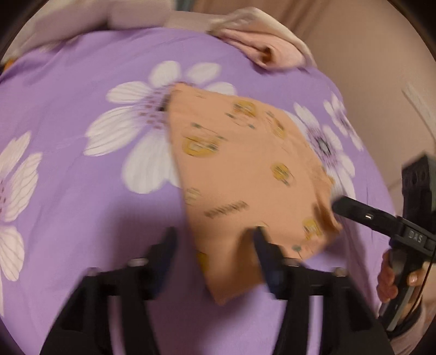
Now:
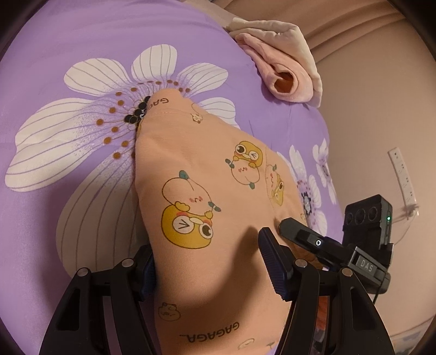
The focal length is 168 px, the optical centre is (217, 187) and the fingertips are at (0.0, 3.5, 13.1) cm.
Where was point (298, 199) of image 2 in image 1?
[302, 135]
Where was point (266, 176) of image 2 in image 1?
[263, 119]
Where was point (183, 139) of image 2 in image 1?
[195, 107]
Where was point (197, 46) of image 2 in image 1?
[190, 54]
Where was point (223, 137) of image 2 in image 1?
[221, 102]
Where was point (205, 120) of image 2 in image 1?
[208, 95]
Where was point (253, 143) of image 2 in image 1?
[246, 100]
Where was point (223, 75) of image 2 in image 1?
[216, 67]
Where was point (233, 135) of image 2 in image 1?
[230, 100]
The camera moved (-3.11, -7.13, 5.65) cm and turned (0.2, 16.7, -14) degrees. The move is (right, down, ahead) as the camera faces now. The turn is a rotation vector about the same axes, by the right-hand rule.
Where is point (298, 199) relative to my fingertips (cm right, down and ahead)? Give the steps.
In image 1: (302, 135)
Lens distortion: too large to triangulate
Estimated depth ~ 20.5 cm
Right of the camera ~ 10.8 cm
Down from the camera ~ 1.5 cm
From the fingertips = (right, down, depth) - fingertips = (10.8, 1.5, 20.5) - (0.0, 3.5, 13.1) = (10.8, -2.0, 7.4) cm
Would the fingertips close on that exact spot? no
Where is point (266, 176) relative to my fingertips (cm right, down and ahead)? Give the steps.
In image 1: (263, 119)
Lens distortion: too large to triangulate
Estimated depth ~ 17.4 cm
Right of the camera ~ 5.3 cm
Down from the camera ~ -1.2 cm
From the fingertips = (right, down, depth) - fingertips = (5.3, -1.2, 17.4) - (0.0, 3.5, 13.1) = (5.3, -4.7, 4.3) cm
Would the fingertips close on that exact spot? no
